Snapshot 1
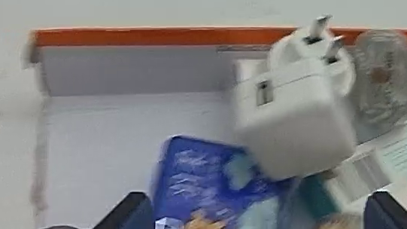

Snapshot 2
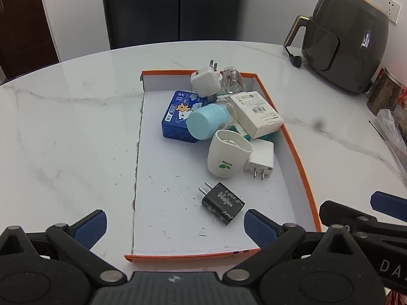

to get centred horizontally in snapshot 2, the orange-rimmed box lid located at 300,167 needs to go left.
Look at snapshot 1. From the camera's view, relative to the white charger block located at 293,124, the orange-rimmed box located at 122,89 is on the left.
